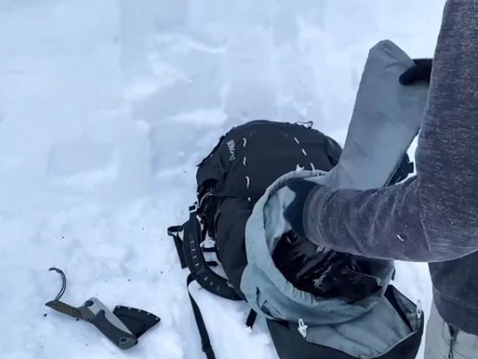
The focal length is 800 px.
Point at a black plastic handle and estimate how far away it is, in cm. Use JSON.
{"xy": [113, 332], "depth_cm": 165.0}
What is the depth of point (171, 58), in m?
2.08
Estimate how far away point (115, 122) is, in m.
1.98
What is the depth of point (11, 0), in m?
1.95
